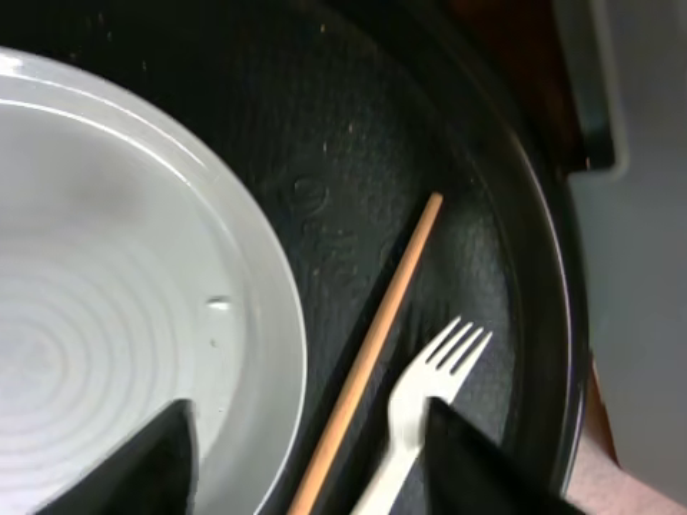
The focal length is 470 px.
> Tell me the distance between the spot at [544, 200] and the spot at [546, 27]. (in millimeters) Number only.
65
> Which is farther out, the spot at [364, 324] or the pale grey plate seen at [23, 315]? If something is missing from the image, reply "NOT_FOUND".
spot at [364, 324]
